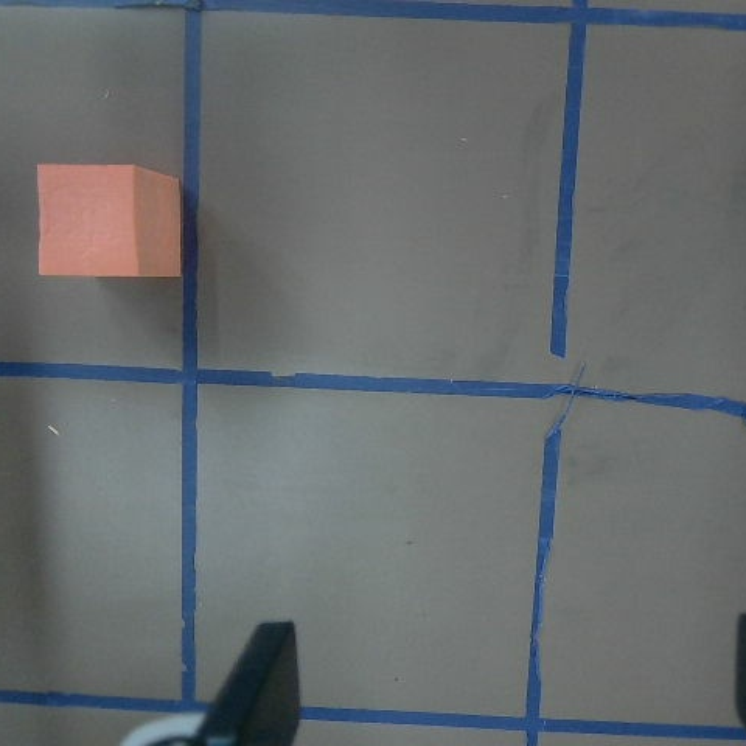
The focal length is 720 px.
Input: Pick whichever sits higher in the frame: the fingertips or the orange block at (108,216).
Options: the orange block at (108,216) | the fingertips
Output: the orange block at (108,216)
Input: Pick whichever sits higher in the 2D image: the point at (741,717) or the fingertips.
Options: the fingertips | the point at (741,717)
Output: the fingertips
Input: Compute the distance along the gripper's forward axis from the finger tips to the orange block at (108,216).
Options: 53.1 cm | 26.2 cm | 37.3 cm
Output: 26.2 cm
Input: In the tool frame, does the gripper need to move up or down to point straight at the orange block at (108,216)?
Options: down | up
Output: up
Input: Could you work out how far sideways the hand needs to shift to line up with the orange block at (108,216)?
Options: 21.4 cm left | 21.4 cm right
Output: 21.4 cm left
